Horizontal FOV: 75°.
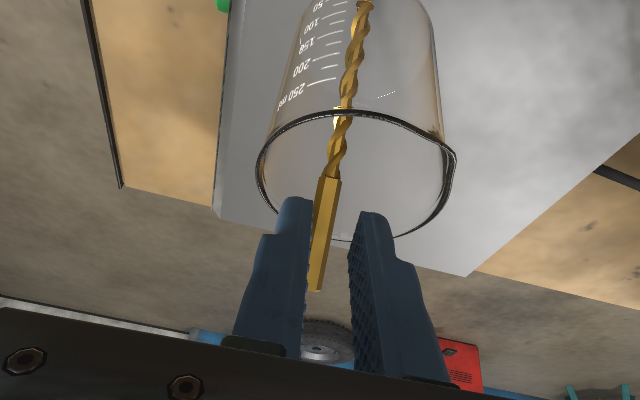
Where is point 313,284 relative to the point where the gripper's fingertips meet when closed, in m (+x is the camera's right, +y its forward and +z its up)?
(-0.007, 0.013, -0.023)

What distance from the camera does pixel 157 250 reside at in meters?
2.42

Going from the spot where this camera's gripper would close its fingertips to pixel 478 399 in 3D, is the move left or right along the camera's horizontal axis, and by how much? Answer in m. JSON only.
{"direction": "right", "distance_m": 0.021}

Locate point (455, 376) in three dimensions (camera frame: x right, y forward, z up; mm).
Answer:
(906, 2787, -1180)

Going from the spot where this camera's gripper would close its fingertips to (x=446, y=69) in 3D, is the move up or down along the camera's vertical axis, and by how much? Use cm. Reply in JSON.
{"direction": "up", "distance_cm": 7.8}

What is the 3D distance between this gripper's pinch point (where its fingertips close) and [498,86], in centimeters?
13.3

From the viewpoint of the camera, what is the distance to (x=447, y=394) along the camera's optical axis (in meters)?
0.06

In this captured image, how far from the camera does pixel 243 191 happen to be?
1.036 ft

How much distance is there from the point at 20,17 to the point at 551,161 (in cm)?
162.2

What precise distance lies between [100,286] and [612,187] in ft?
10.45

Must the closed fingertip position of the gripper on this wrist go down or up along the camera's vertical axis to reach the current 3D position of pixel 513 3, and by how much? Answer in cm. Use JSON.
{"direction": "up", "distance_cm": 9.8}

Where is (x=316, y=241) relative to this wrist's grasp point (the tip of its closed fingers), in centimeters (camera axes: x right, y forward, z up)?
(-0.5, 1.5, -0.6)

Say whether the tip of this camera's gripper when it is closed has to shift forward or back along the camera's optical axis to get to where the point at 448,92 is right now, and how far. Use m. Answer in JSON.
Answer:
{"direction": "forward", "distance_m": 0.074}

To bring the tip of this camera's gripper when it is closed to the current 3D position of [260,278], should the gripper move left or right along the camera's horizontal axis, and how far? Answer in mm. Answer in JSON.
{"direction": "left", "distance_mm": 18}

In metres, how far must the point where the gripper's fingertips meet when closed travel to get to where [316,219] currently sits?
0.02

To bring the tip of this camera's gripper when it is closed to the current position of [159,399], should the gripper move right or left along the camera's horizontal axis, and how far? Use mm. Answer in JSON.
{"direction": "left", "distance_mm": 25}

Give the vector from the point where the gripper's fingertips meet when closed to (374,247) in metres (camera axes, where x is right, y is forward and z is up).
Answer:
(0.012, -0.026, -0.004)

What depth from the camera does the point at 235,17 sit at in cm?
21.2

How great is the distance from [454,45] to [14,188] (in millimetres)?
2466

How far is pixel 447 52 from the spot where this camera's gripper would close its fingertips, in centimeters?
11.7
